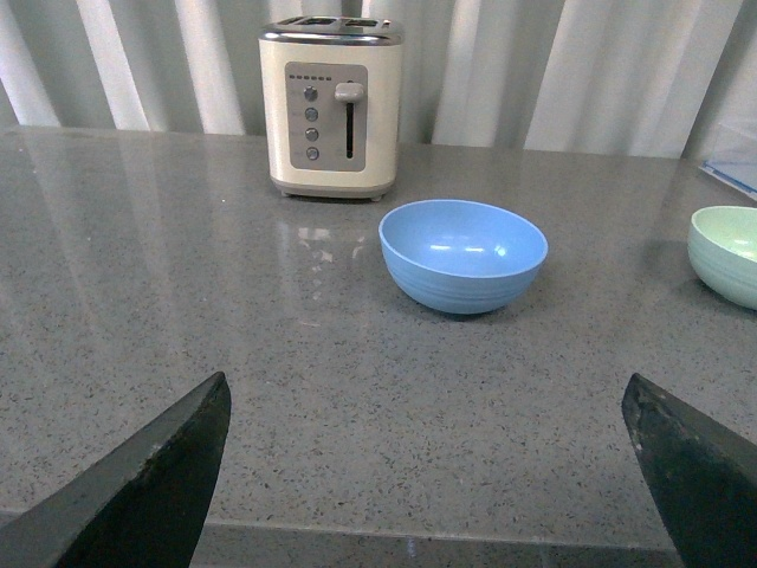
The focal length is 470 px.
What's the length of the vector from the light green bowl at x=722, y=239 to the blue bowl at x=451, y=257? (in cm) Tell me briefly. Close to 26.9 cm.
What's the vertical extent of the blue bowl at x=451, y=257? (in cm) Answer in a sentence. It stands 5.6 cm high.
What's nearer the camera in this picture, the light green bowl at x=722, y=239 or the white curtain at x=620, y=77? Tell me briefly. the light green bowl
